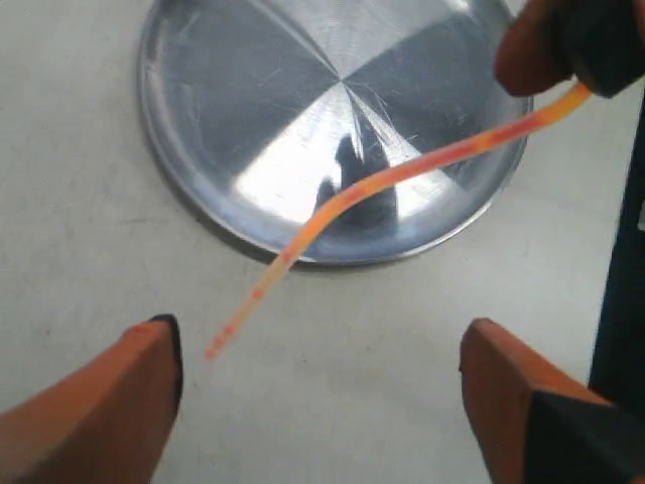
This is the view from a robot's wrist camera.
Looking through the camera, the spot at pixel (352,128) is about 12.9 inches away.
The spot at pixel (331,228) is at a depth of 12.2 inches.
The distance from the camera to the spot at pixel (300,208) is 12.2 inches.
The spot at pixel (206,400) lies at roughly 11.0 inches from the camera.
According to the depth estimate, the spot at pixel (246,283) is 11.7 inches from the camera.
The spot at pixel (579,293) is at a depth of 12.5 inches.
